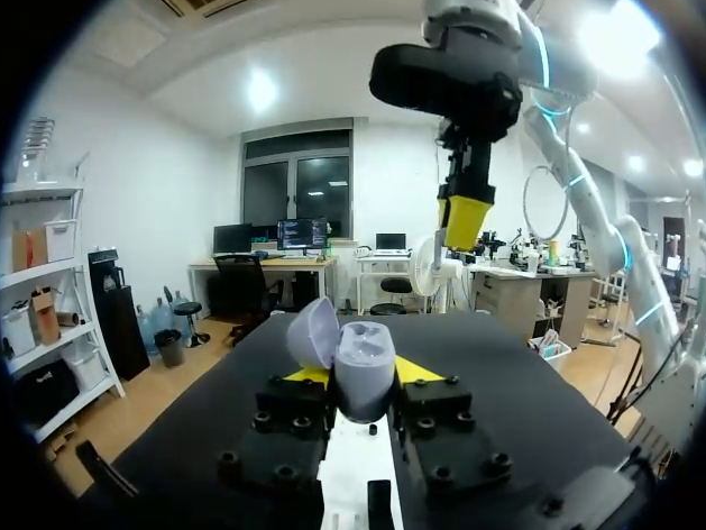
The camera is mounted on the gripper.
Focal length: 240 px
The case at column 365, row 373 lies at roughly 8.7 centimetres from the camera.
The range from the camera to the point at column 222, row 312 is 272.9 centimetres.
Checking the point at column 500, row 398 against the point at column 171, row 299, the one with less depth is the point at column 500, row 398.
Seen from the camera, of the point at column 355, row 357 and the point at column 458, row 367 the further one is the point at column 458, row 367.
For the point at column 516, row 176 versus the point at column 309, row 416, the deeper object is the point at column 516, row 176.
